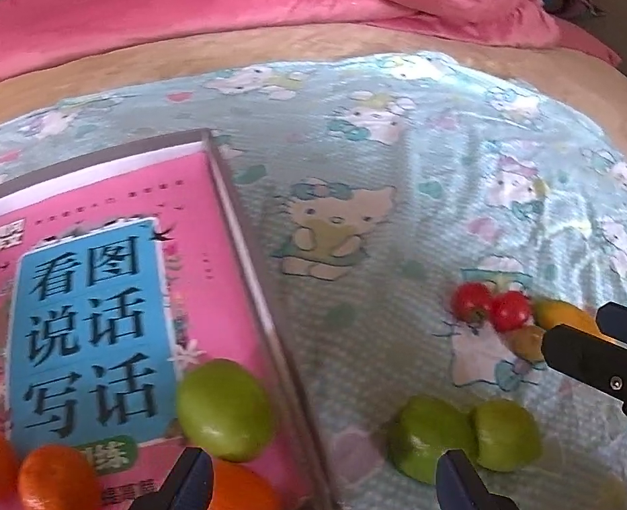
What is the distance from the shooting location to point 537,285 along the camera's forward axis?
309mm

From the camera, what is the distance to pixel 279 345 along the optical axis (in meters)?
0.22

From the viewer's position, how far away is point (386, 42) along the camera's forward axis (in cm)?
66.7

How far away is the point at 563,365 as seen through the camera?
0.14m

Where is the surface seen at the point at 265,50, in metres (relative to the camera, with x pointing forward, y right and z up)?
(0.559, -0.070, 0.305)

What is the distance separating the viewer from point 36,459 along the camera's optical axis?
0.473 ft

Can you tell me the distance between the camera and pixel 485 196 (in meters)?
0.38

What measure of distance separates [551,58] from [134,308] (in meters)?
1.14

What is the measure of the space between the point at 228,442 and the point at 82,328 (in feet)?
0.44

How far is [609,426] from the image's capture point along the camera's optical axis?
0.718 feet

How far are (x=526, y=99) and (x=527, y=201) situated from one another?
0.28m

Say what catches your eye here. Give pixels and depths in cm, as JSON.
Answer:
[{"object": "small brown fruit", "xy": [529, 342], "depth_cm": 25.8}, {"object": "green fruit", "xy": [226, 403], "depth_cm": 17.1}]

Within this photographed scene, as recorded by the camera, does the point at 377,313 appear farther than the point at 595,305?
No

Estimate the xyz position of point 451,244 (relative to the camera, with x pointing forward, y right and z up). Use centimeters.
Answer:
(32.4, 11.1, 1.1)

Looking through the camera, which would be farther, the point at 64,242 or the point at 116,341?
the point at 64,242

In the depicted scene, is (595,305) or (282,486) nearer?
(282,486)

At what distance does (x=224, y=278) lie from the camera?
26.4 centimetres

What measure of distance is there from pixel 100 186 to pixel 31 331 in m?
0.14
